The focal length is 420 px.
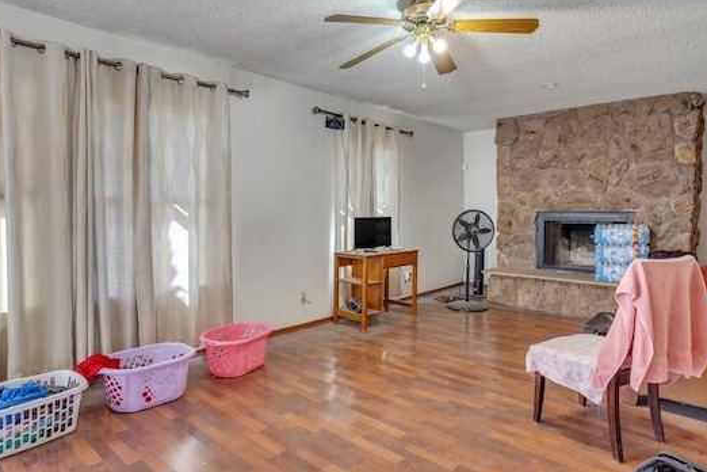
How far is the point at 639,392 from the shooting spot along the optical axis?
99.0 inches

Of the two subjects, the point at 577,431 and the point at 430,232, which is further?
the point at 430,232

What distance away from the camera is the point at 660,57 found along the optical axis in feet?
10.4

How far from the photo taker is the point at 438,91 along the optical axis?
411 centimetres

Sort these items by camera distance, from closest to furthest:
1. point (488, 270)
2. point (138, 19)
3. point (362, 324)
1. point (138, 19)
2. point (362, 324)
3. point (488, 270)

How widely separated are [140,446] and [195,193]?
177 cm

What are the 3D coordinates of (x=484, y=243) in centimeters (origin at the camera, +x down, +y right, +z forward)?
(9, 153, 491)

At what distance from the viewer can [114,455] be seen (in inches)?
77.5

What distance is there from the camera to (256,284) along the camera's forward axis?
3.73 m

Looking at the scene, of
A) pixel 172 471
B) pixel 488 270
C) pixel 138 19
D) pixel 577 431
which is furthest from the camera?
pixel 488 270

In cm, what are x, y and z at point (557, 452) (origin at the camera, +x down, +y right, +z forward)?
(102, 96, 200)

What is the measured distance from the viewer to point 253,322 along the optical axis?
3698 millimetres

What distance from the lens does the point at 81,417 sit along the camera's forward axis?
2.35 meters

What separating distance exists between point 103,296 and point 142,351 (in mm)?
445

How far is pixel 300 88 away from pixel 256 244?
157cm

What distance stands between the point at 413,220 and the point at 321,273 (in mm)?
1773

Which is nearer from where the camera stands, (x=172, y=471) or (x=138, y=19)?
(x=172, y=471)

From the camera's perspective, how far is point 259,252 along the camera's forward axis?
12.3 feet

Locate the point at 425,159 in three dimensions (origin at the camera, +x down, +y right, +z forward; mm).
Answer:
(-1039, 980, 5667)

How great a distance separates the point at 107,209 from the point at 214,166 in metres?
0.85

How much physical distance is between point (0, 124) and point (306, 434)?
2397 mm

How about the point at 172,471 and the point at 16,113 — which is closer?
the point at 172,471

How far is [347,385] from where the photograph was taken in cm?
275
